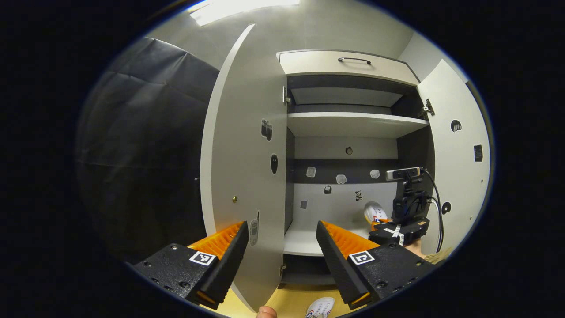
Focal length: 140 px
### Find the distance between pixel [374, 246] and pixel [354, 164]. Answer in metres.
Around 0.538m, point to point.

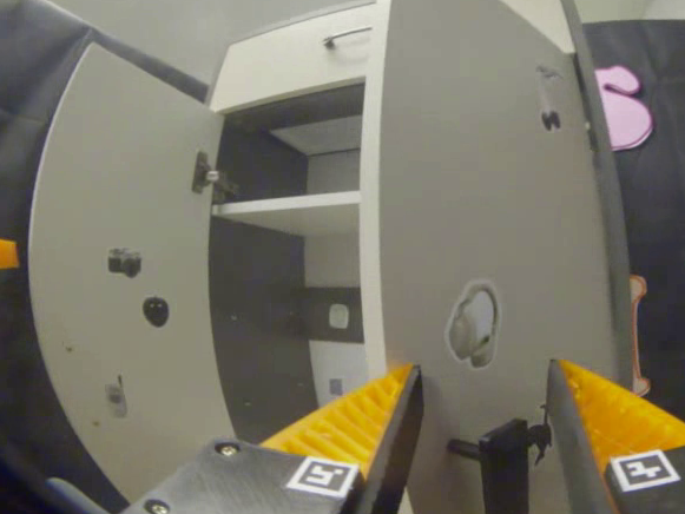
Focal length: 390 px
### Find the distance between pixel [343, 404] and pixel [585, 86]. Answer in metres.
Around 0.378m, point to point.

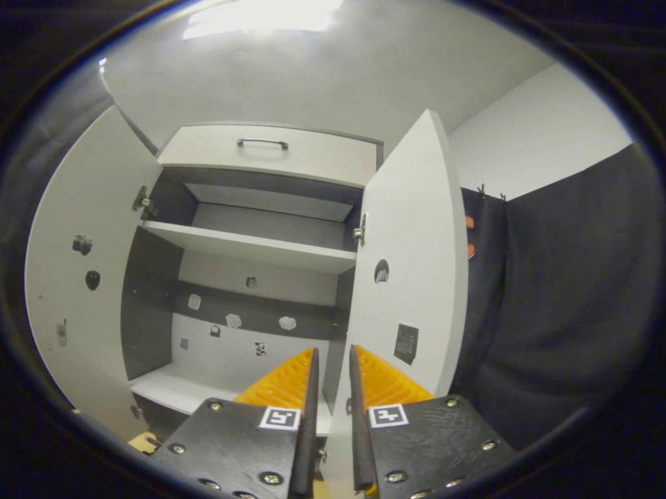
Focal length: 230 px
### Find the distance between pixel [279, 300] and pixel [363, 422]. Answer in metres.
Around 0.552m, point to point.

